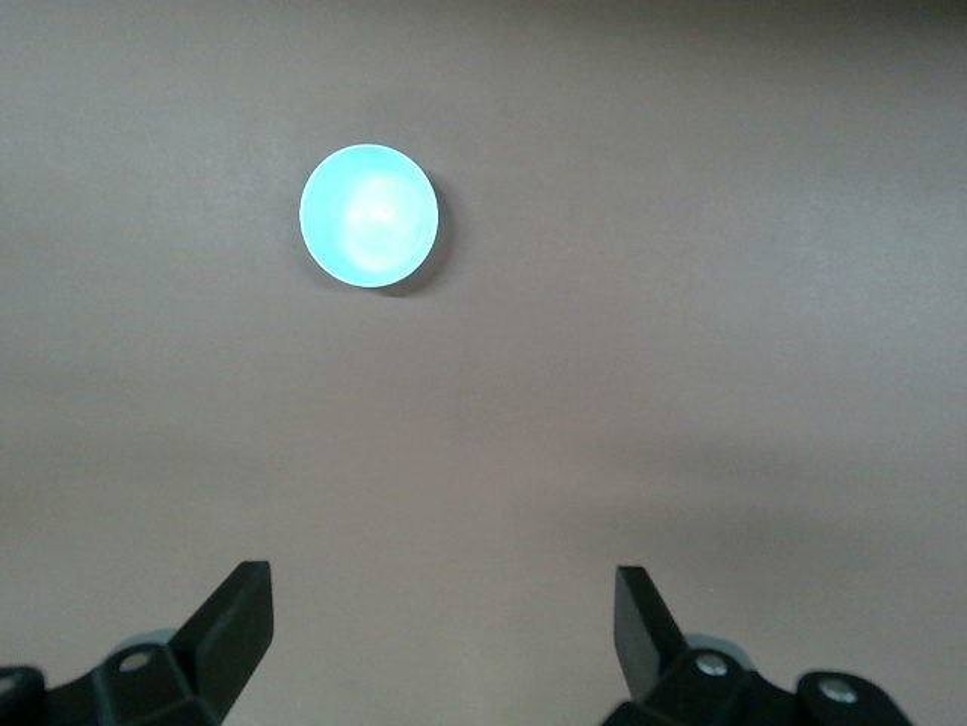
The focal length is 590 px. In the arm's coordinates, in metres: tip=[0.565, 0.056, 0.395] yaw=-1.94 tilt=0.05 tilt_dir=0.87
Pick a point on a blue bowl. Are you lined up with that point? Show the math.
Blue bowl: at (367, 210)
Where the gripper would land: (491, 386)
Error right in the image ~ -0.111 m
Error up in the image ~ 0.164 m
Image right, in the arm's axes = (cos(yaw), sin(yaw)) = (cos(-1.94), sin(-1.94)) = (-0.361, -0.933)
Image up, in the arm's axes = (-sin(yaw), cos(yaw)) = (0.933, -0.361)
Move = error right * image right + error up * image up = -0.111 * (-0.361, -0.933) + 0.164 * (0.933, -0.361) = (0.193, 0.044) m
Goal = tip + move = (0.565, 0.056) + (0.193, 0.044) = (0.758, 0.100) m
Distance to move = sqrt(0.193**2 + 0.044**2) = 0.198 m
Lined up (within 0.02 m)? 0.198 >= 0.02, so no
